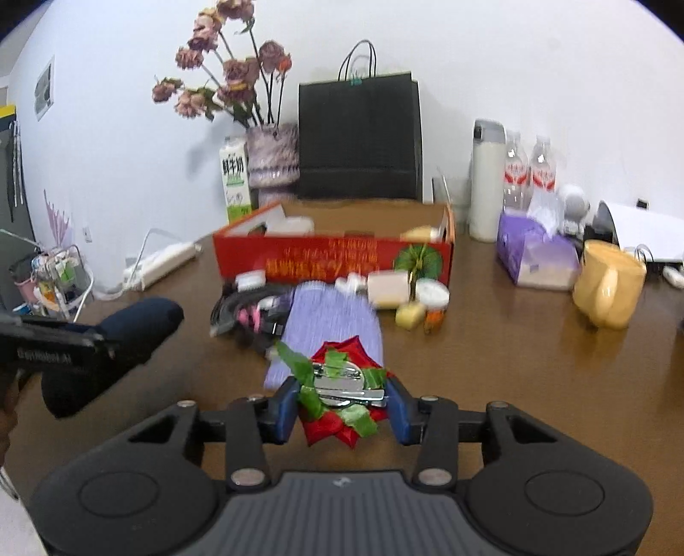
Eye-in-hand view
- In this picture, how far from the camera is point (427, 318)?
- 0.309 m
- Which one is more in the foreground, point (160, 276) or point (254, 472)?
- Point (254, 472)
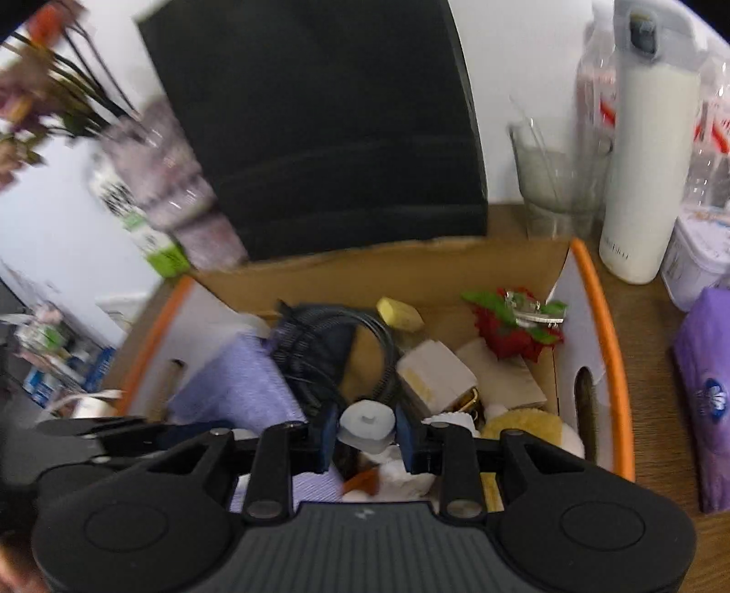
- In this picture, how far from the camera is point (435, 145)?
- 0.211 m
- Which one is more in the foreground, point (146, 436) or point (248, 343)?
- Point (146, 436)
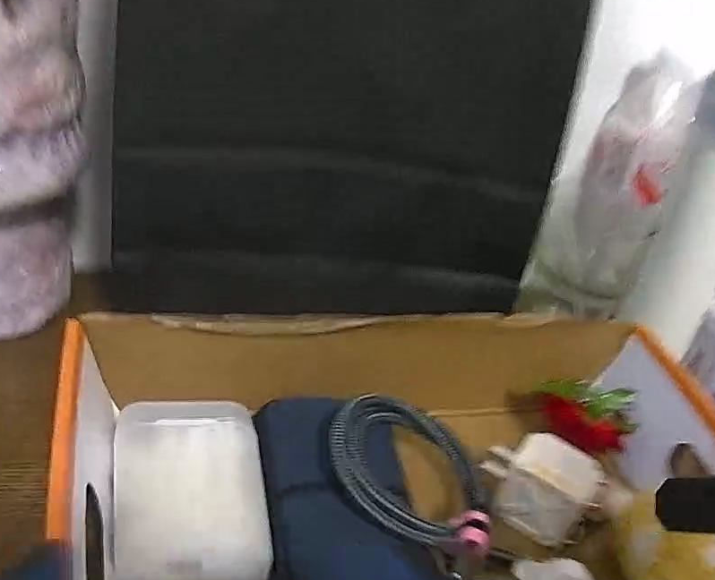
- In this picture, how far from the camera is point (302, 365)?
- 0.337 m
- Which one is more in the foreground, point (217, 408) or point (677, 69)?
- Point (217, 408)
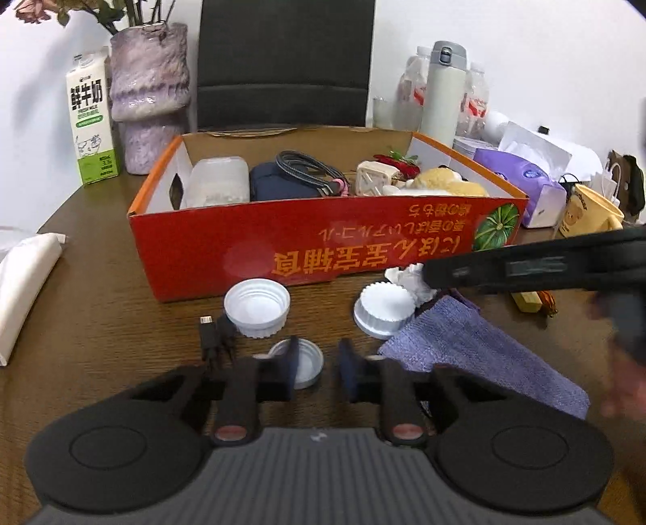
- In this picture, how far from the camera is point (282, 443)?
- 0.056 m
- Which one is more in the foreground, point (89, 145) or point (167, 408)?
- Point (167, 408)
